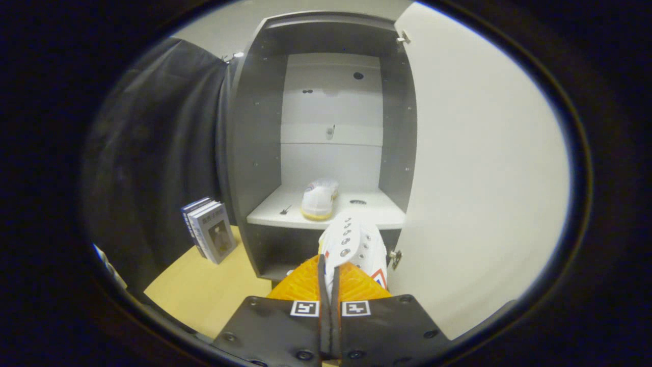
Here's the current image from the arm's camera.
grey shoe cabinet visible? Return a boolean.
true
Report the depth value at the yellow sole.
about 31.5cm
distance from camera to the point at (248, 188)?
about 32.9cm
